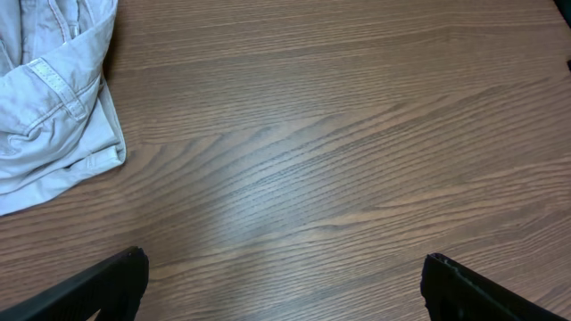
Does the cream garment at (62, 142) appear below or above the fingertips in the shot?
In the shot, the cream garment at (62, 142) is above the fingertips.
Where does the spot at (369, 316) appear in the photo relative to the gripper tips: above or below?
In the photo, the spot at (369, 316) is below the gripper tips.
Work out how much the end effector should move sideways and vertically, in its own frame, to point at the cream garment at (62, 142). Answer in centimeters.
The gripper should go 18.9 cm to the left and 2.0 cm down.
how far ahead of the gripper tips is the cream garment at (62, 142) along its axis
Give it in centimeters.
Something like 15.5 cm.
